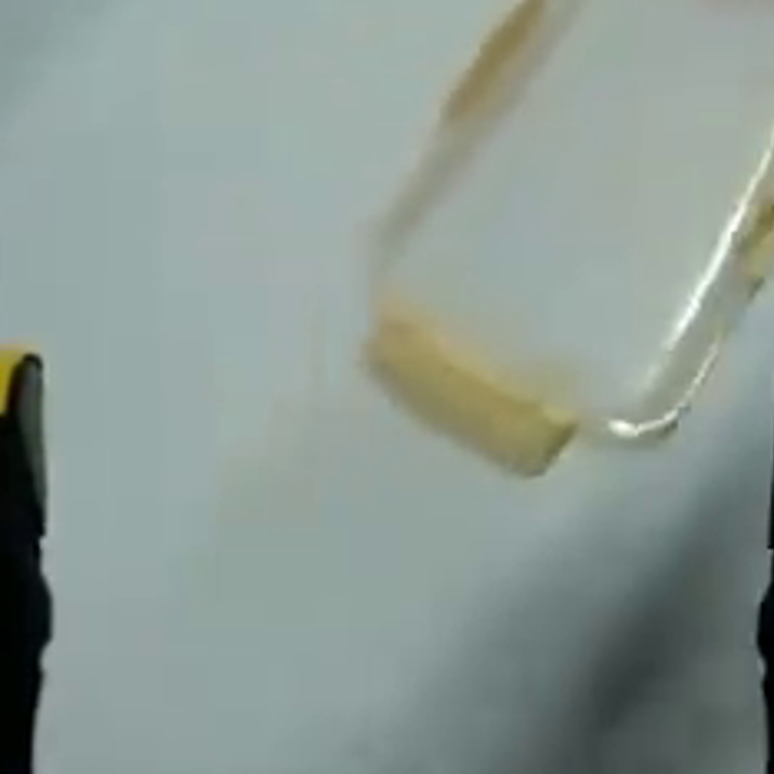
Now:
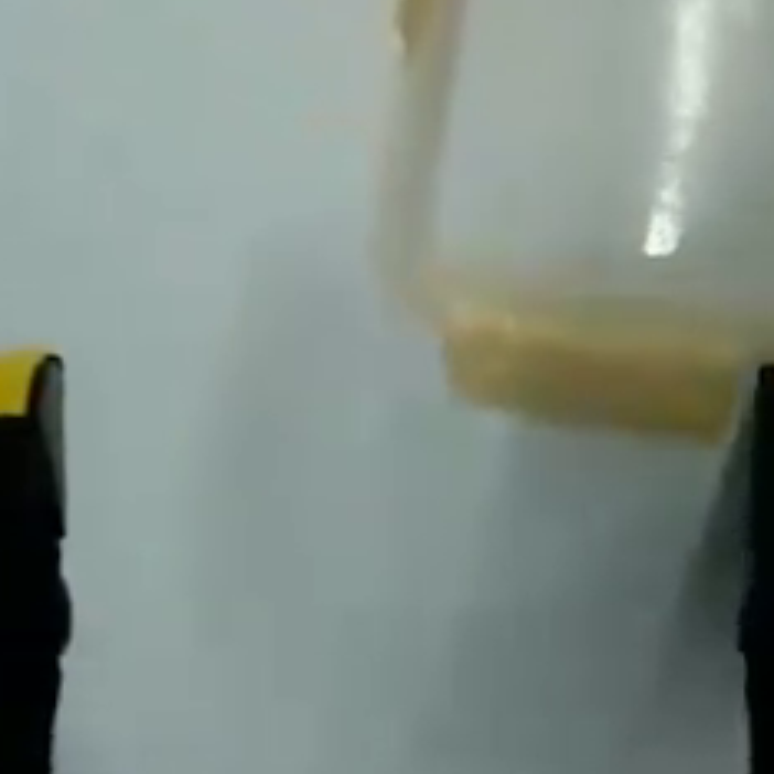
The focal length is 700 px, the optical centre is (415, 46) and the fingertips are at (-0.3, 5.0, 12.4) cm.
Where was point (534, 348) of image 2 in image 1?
[430, 352]
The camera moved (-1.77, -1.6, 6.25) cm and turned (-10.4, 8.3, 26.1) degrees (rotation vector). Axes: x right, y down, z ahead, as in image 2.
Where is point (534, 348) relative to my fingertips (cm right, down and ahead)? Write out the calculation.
In image 1: (430, 352)
Lens distortion: large, but it has little effect on this depth
Without the rotation = (430, 352) rotated by (10.4, -8.3, -26.1) degrees = (431, 200)
Parallax in y = 200 − 348 = -148 px
Pixels from centre = 200 − 46 = 154 px
Depth = (focal length × move down − pixels from centre × move ahead) / parallax = (700 × (-1.6) − 154 × 6.25) / (-148) = (-1120 − 962.5) / (-148) = -2082.5 / (-148) = 14.1 cm
Right of the camera ≈ 2.6 cm
Down from the camera ≈ 6.6 cm
From the fingertips = (right, down, depth) − fingertips = (2.6, 6.6, 14.1) − (-0.3, 5.0, 12.4) = (2.9, 1.6, 1.7) cm
Would closing now pinch that exact spot? no
